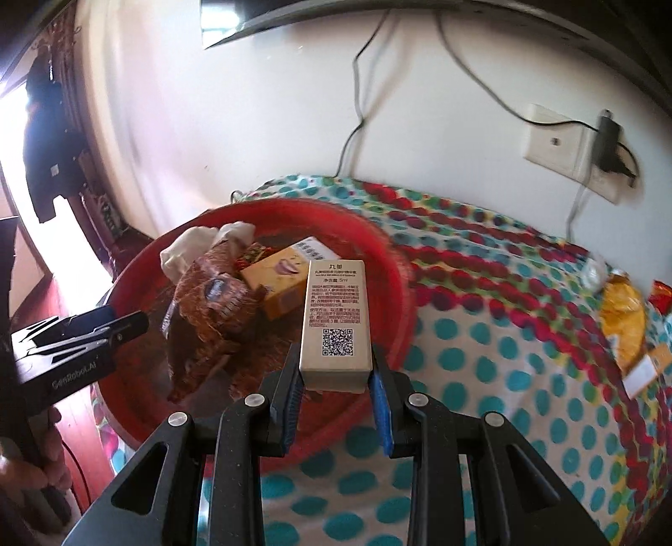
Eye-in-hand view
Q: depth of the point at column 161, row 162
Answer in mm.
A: 733 millimeters
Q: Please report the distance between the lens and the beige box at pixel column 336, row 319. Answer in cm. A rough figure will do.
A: 11 centimeters
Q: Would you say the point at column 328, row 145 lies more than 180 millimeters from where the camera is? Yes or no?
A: yes
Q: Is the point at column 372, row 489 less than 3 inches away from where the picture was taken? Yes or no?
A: no
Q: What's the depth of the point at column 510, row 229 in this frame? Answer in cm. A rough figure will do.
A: 32 centimeters
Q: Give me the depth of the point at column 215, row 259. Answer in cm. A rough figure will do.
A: 20 centimeters
